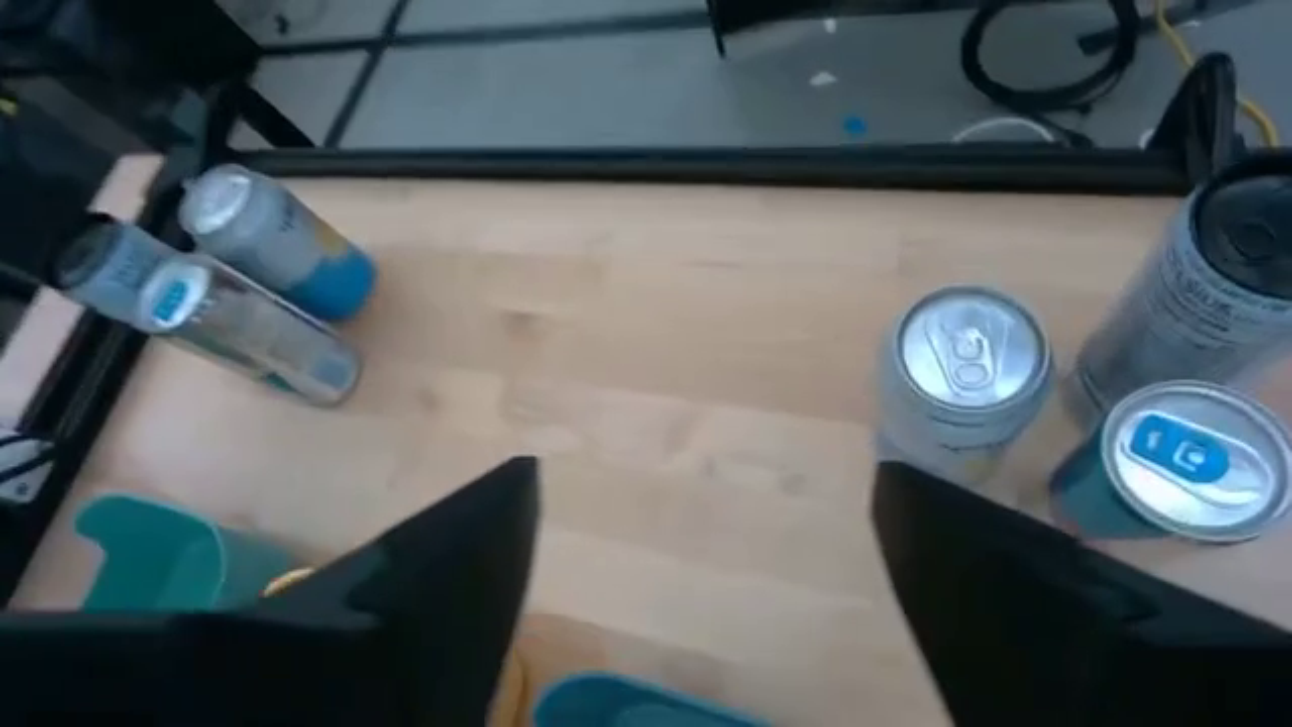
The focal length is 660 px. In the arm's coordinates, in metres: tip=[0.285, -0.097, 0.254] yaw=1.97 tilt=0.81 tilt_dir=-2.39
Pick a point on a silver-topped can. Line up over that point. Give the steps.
Silver-topped can: pixel (970, 364)
Where the gripper would land: (840, 585)
Gap right in the image ≈ 0.065 m
Gap up in the image ≈ 0.071 m
Image right, in the arm's axes = (cos(yaw), sin(yaw)) = (cos(1.97), sin(1.97)) = (-0.389, 0.921)
Image up, in the arm's axes = (-sin(yaw), cos(yaw)) = (-0.921, -0.389)
Move = gap right × image right + gap up × image up = 0.065 × (-0.389, 0.921) + 0.071 × (-0.921, -0.389) = (-0.091, 0.032) m
Target = tip + move = (0.285, -0.097) + (-0.091, 0.032) = (0.194, -0.065) m
Distance to move = √((-0.091)² + 0.032²) = 0.096 m
Already lined up (within 0.02 m)? 0.096 ≥ 0.02, so no
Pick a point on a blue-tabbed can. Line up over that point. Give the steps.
Blue-tabbed can: pixel (1183, 465)
Where the gripper would land: (840, 585)
Gap right in the image ≈ 0.117 m
Gap up in the image ≈ 0.025 m
Image right, in the arm's axes = (cos(yaw), sin(yaw)) = (cos(1.97), sin(1.97)) = (-0.389, 0.921)
Image up, in the arm's axes = (-sin(yaw), cos(yaw)) = (-0.921, -0.389)
Move = gap right × image right + gap up × image up = 0.117 × (-0.389, 0.921) + 0.025 × (-0.921, -0.389) = (-0.069, 0.098) m
Target = tip + move = (0.285, -0.097) + (-0.069, 0.098) = (0.216, 0.001) m
Distance to move = √((-0.069)² + 0.098²) = 0.120 m
Already lined up (within 0.02 m)? 0.120 ≥ 0.02, so no
